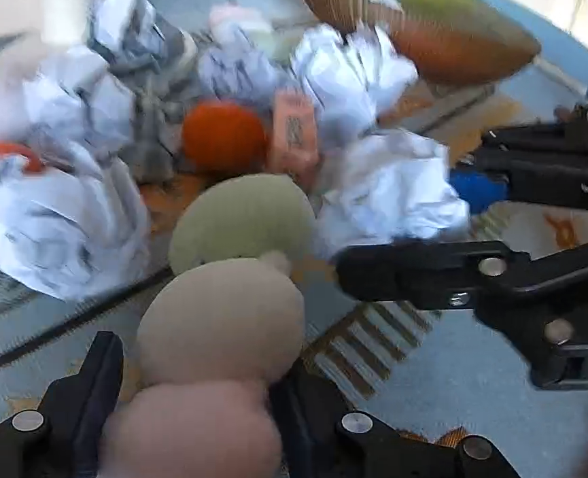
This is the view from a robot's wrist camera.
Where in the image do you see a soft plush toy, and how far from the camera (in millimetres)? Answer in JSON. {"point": [215, 326], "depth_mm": 94}
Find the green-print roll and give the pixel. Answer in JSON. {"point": null}
